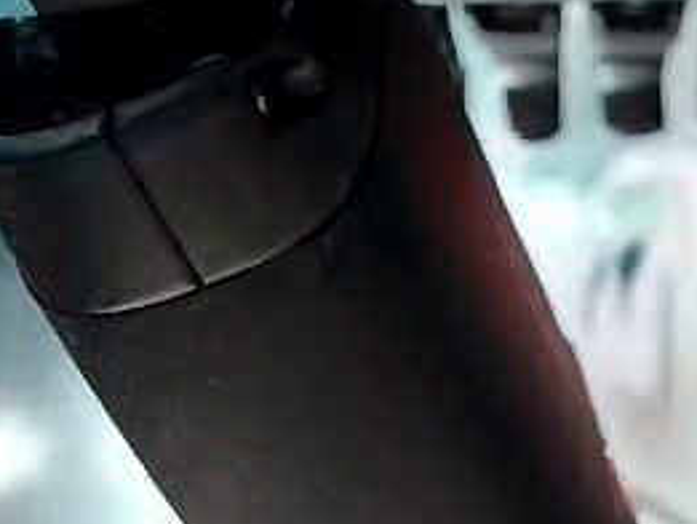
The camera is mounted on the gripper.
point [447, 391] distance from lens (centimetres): 7
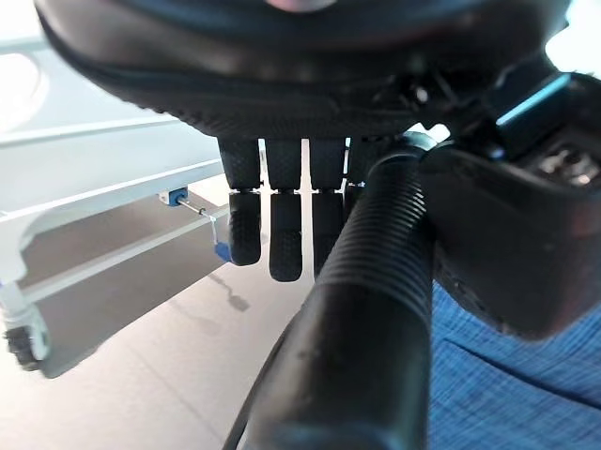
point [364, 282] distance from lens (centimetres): 6
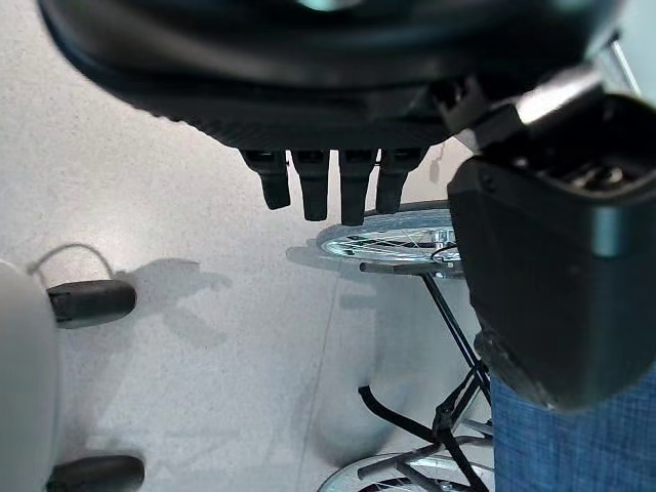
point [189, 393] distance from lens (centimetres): 58
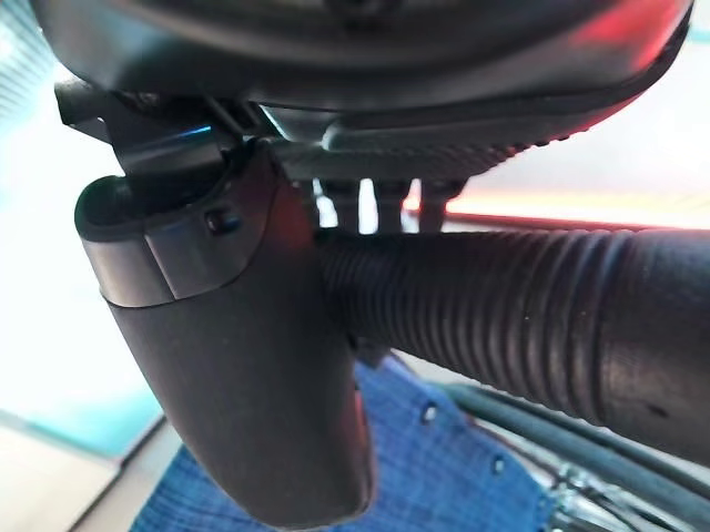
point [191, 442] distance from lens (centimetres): 7
